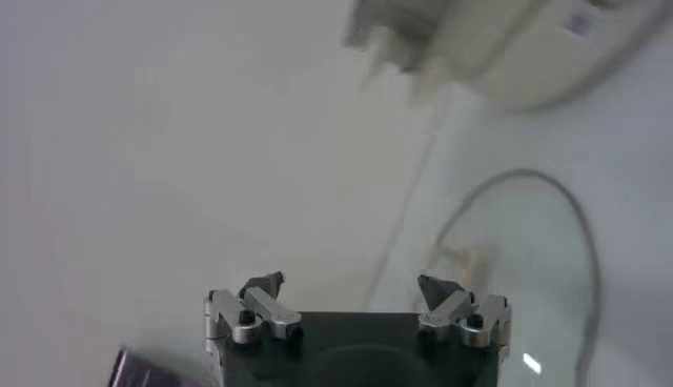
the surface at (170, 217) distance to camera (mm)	719
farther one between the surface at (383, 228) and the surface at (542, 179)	surface at (383, 228)
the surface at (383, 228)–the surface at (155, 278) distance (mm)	493
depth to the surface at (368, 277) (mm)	724
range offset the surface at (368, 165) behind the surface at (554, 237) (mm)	411
